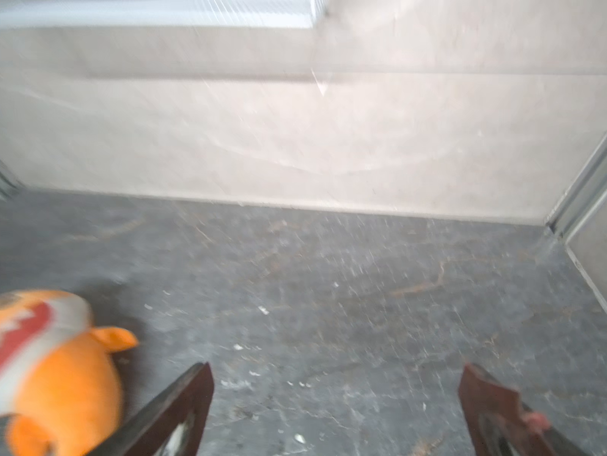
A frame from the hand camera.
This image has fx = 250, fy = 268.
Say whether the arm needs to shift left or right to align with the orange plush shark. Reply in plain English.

Left, judging by the image.

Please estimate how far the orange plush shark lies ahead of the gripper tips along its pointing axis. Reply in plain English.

Roughly 9.1 cm.

